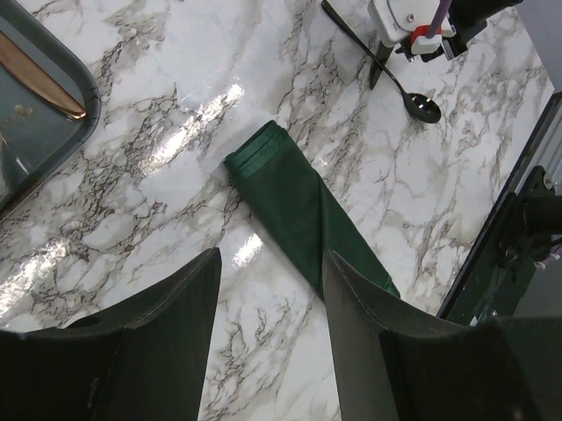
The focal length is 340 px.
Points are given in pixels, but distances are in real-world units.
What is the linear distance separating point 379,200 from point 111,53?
0.32 m

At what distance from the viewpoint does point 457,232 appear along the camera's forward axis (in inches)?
19.34

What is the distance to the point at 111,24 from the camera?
285 mm

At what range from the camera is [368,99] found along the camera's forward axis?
420mm

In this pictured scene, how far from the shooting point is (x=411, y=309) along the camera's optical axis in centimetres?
8.5

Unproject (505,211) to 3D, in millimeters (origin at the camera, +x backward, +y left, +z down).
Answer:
(-543, -354, -5)

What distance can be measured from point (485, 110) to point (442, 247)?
243 millimetres

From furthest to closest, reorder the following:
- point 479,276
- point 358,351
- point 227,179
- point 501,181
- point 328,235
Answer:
point 501,181, point 479,276, point 328,235, point 227,179, point 358,351

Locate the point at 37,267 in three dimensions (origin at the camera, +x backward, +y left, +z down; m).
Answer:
(-0.252, 0.183, 0.040)

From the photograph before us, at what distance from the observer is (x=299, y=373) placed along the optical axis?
356mm

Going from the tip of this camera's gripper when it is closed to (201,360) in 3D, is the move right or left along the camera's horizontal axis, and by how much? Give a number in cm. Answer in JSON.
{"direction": "left", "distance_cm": 2.1}

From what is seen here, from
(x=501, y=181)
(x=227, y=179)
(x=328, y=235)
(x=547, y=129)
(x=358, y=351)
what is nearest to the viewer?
(x=358, y=351)

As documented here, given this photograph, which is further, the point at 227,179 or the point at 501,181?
the point at 501,181

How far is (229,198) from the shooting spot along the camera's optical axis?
1.075 ft

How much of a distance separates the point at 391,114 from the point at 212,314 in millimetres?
384

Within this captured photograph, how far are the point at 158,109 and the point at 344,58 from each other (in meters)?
0.23

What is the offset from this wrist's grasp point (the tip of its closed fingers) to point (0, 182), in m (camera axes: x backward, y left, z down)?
(-0.049, 0.159, -0.037)

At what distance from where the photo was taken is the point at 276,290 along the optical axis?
0.35 m

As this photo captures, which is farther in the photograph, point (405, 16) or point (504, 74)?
point (504, 74)

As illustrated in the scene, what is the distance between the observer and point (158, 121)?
300 millimetres

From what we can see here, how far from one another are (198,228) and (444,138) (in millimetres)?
374

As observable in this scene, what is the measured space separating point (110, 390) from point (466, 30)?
1.219 ft

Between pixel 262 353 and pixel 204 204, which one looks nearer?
pixel 204 204

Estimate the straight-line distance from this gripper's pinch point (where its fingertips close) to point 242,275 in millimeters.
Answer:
188

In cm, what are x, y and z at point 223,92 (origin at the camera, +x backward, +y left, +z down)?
(-33.0, 5.8, -11.8)

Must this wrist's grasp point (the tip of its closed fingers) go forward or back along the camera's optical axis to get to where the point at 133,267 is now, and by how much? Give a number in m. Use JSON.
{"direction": "forward", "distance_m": 0.135}

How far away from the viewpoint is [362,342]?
0.07m
